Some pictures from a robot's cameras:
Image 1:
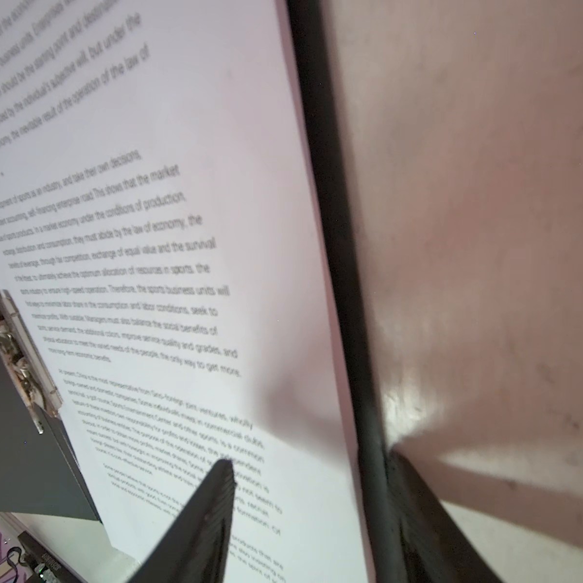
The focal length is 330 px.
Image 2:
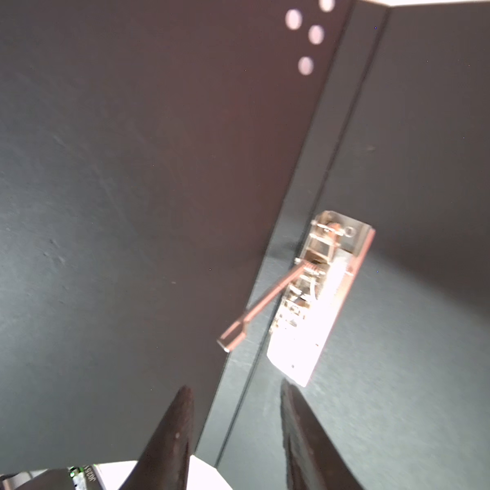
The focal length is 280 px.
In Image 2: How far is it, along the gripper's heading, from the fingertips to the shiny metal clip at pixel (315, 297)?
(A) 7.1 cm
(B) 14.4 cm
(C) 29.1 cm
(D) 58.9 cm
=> A
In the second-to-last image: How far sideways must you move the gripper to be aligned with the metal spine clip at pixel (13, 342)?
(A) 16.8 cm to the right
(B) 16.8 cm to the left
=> B
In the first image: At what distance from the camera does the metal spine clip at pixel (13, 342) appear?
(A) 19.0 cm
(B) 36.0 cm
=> A
